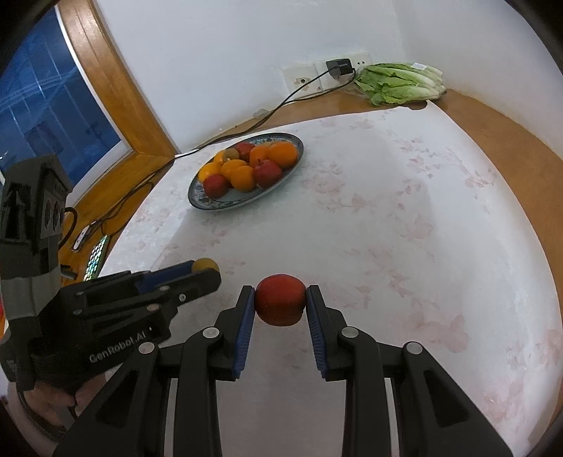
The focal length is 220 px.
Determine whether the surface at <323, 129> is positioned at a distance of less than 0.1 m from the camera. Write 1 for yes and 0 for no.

0

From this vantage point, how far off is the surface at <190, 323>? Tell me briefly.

0.175 m from the camera.

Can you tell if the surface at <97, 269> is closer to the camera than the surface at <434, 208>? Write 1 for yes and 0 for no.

0

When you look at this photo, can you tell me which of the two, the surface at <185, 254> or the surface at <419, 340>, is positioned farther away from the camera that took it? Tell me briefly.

My answer is the surface at <185, 254>.

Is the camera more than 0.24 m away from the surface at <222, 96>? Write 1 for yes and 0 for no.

1

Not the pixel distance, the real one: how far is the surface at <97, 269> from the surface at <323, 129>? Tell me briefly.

Around 0.482 m, point to point.

